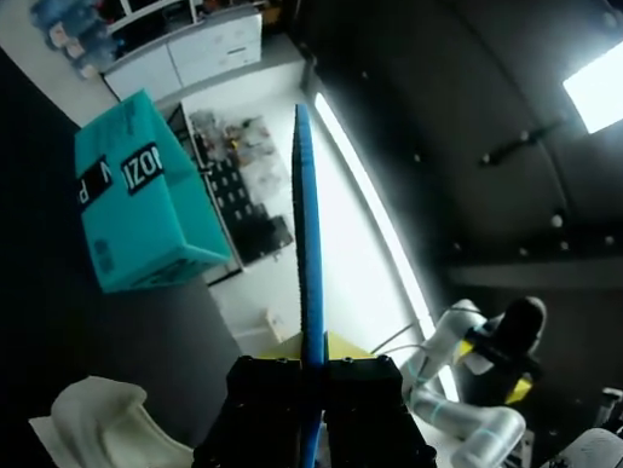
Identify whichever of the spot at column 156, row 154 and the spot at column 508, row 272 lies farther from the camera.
spot at column 508, row 272

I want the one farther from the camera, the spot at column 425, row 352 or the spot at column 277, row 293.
spot at column 277, row 293

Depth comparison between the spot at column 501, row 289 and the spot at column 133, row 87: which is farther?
spot at column 501, row 289

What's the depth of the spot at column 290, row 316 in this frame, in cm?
305

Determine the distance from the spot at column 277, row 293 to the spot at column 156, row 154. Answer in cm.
291

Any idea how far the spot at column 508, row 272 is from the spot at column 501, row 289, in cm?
80

